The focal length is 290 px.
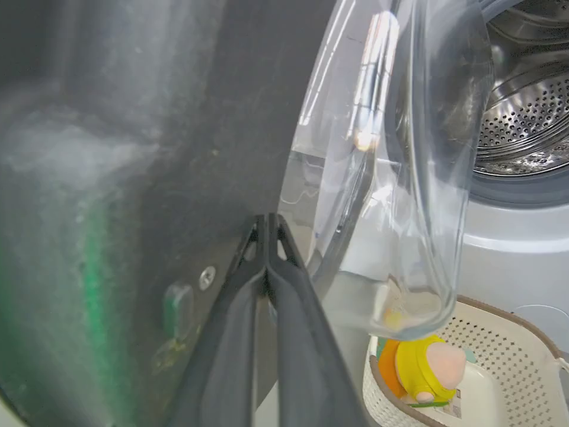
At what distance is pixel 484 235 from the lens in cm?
52.7

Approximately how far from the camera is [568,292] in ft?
1.681

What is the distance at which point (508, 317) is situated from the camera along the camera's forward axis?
0.514m

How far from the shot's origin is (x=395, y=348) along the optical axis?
52.1 cm

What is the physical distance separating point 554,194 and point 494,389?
38.1cm

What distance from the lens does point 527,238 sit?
1.648 feet

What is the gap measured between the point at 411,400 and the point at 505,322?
0.226 metres

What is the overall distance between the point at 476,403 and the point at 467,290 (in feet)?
0.667

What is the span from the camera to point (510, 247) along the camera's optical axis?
512mm

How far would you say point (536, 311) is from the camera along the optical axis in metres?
0.562

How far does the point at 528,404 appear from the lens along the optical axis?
48.3 cm

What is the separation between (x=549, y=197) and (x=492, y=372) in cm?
35.4

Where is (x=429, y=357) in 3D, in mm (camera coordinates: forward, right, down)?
(468, 231, 231)

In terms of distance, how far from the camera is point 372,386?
17.60 inches

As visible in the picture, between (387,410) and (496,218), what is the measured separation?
365 millimetres

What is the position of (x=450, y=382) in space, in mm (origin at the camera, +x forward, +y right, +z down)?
(444, 252, 258)

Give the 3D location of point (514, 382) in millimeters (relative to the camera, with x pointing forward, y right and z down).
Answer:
(528, 420, 309)
